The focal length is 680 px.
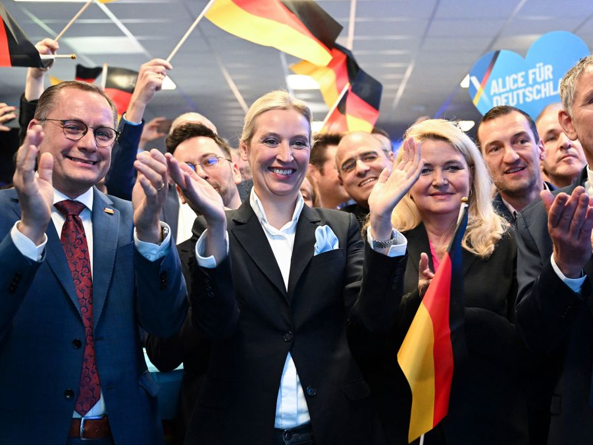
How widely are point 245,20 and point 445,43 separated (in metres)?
5.15

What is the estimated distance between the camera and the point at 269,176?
2154mm

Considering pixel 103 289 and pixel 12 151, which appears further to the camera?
pixel 12 151

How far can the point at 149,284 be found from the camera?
71.3 inches

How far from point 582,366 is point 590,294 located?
0.67 feet

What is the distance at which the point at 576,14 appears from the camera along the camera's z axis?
745cm

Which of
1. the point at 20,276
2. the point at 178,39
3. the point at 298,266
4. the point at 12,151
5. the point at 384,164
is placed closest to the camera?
the point at 20,276

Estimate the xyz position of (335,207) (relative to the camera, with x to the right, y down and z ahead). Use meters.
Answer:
(0.24, -0.09, 4.05)

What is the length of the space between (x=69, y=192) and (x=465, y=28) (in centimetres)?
673

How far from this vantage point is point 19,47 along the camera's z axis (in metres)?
2.62

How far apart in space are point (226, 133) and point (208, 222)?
39.3 ft

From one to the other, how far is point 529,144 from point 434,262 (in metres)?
1.14

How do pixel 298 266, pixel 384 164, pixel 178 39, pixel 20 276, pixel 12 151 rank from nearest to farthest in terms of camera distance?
pixel 20 276 < pixel 298 266 < pixel 384 164 < pixel 12 151 < pixel 178 39

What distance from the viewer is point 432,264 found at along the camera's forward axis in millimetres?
2279

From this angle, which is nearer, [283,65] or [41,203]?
[41,203]

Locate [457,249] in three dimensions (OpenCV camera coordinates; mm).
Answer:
(475, 79, 1999)

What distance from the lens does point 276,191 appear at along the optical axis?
214 cm

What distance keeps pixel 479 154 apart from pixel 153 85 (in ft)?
4.79

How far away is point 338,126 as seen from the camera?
182 inches

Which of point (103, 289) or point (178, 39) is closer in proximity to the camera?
point (103, 289)

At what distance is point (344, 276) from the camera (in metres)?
2.08

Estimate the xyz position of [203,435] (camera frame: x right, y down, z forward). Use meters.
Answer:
(-0.26, 0.59, 1.89)

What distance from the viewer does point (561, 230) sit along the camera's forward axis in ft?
5.88
